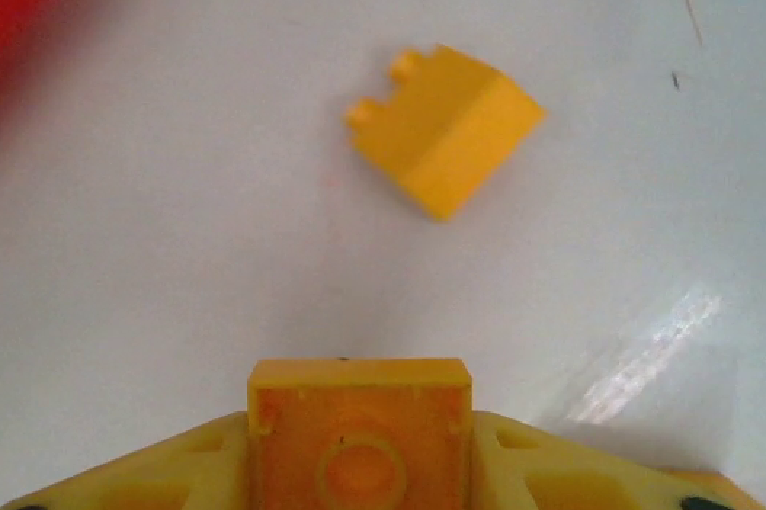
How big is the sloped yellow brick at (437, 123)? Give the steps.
True size ~ 3.3 cm
Endpoints: (388, 178), (491, 65)
Size in the image = sqrt((491 - 388)**2 + (178 - 65)**2) = 153 px
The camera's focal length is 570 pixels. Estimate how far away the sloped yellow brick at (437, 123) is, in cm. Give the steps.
Distance from the camera = focal length * true size / size in the image = 570 * 3.3 / 153 = 12.3 cm
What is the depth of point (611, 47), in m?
0.15
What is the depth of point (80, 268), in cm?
15.5
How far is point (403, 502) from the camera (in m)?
0.08
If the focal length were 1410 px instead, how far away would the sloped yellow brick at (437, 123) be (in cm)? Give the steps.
Distance from the camera = focal length * true size / size in the image = 1410 * 3.3 / 153 = 30.4 cm
